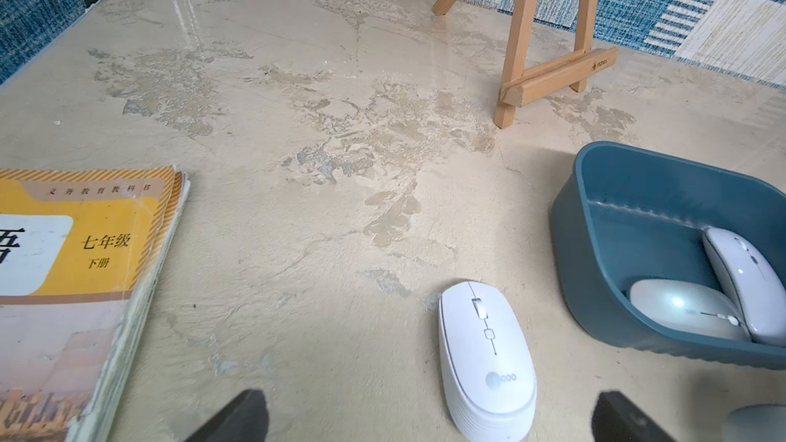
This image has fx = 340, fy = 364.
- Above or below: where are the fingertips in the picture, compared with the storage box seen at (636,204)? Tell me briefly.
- In the picture, the fingertips are below the storage box seen at (636,204).
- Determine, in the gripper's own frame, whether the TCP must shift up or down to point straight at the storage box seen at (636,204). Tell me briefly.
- Move the gripper down.
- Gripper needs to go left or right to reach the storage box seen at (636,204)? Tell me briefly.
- Easy: right.
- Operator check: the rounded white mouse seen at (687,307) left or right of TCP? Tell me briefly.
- Should be right.
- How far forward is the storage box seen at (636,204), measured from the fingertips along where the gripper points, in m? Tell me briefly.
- About 0.250 metres.
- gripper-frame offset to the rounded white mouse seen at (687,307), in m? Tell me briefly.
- Move 0.202 metres right, 0.098 metres down and 0.149 metres forward.
